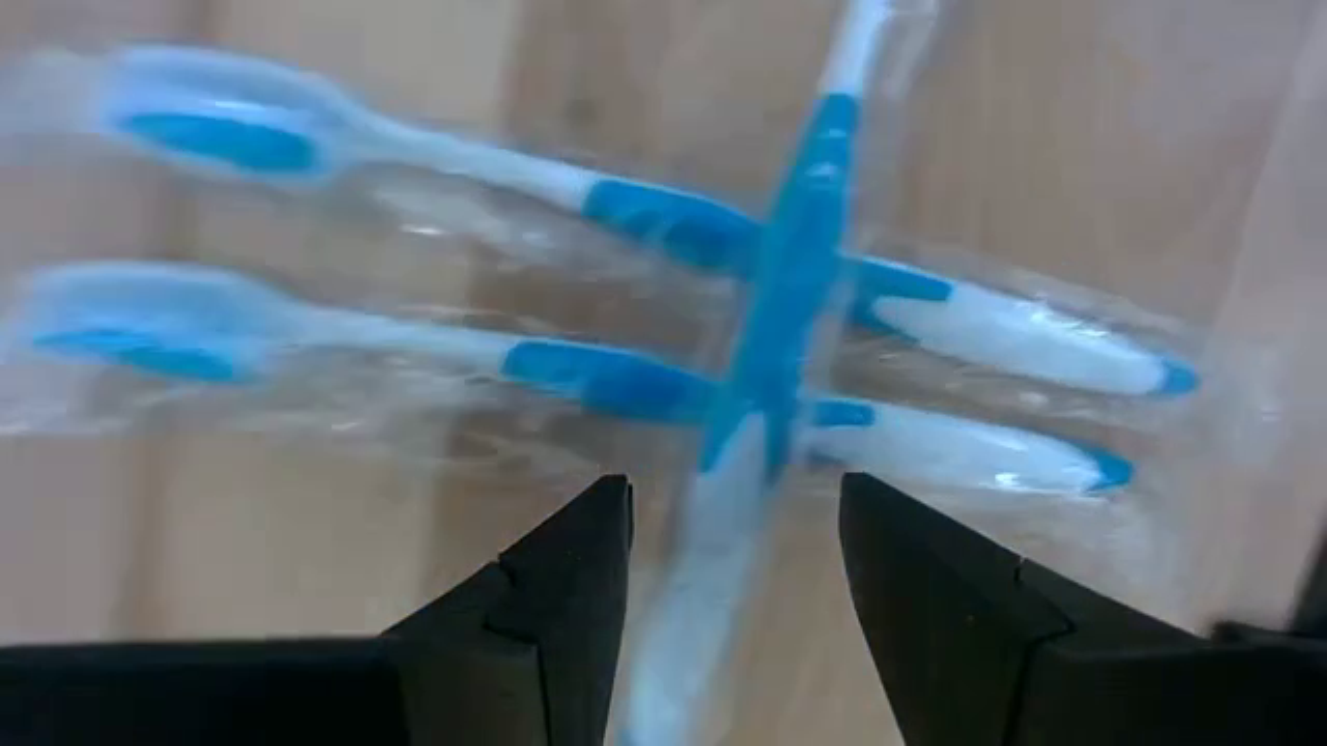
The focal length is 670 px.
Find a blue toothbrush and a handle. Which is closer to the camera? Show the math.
Blue toothbrush: at (229, 112), depth ≈ 9.6 cm
Handle: at (905, 444), depth ≈ 11.9 cm
Compare the depths: 9.6 < 11.9
Closer: blue toothbrush
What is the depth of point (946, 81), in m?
0.11
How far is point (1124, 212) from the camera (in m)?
0.12
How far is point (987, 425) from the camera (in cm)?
12.0
